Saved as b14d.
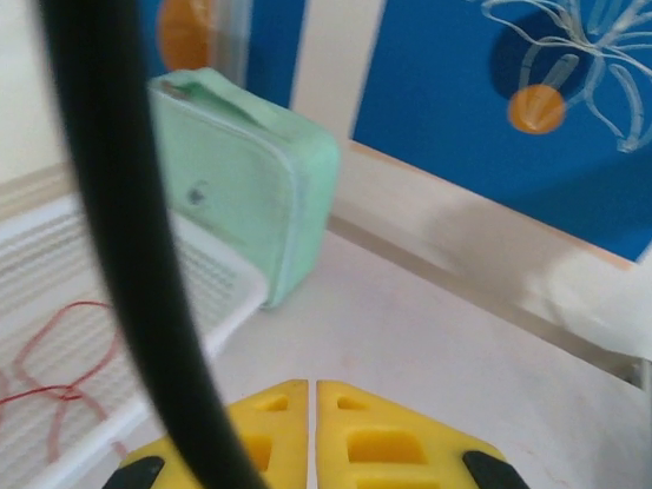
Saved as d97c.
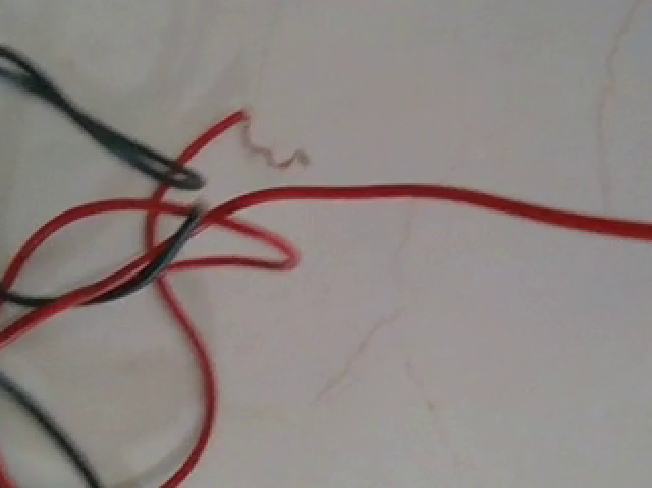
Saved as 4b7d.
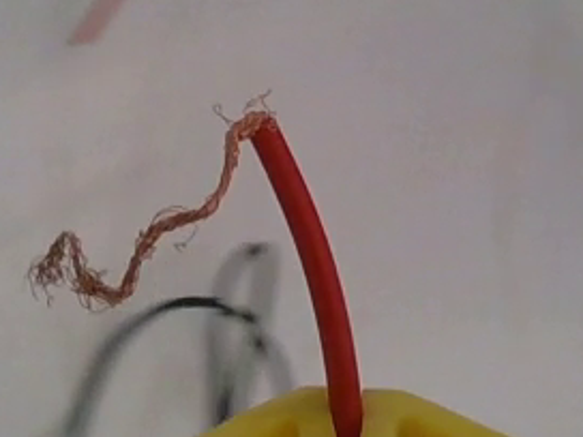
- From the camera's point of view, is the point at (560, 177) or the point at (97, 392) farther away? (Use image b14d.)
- the point at (560, 177)
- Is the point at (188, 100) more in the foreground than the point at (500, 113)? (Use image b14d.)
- yes
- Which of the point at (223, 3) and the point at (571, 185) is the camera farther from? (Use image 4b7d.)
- the point at (571, 185)
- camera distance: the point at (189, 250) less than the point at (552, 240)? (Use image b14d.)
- yes
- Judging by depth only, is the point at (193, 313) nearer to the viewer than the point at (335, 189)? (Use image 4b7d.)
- yes
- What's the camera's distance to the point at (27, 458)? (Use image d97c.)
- about 224 millimetres
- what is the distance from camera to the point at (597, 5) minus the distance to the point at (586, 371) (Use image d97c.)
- about 53 millimetres
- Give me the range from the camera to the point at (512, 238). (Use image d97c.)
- about 320 millimetres
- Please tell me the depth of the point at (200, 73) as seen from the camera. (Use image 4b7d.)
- about 298 millimetres
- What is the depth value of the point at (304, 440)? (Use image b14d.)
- about 68 millimetres
